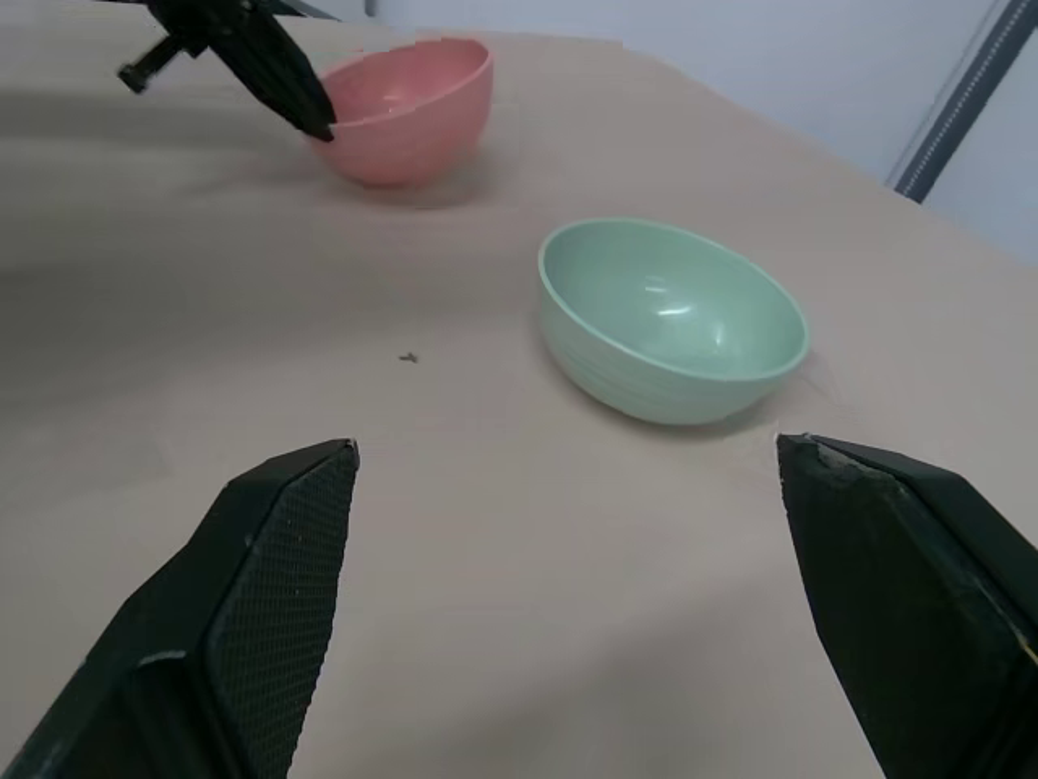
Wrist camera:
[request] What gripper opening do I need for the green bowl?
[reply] ~11.3 cm
